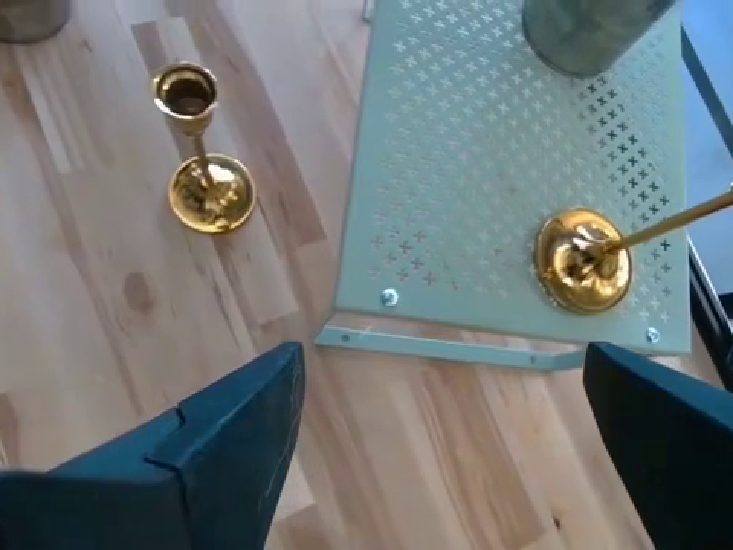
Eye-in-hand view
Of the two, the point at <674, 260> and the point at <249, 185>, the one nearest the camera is the point at <674, 260>.
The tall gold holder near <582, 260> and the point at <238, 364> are 26.6 cm apart.
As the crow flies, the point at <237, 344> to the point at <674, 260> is 32.4 cm.
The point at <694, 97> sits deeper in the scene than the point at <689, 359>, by 121.6 cm.
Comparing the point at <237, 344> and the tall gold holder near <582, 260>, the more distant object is the point at <237, 344>.
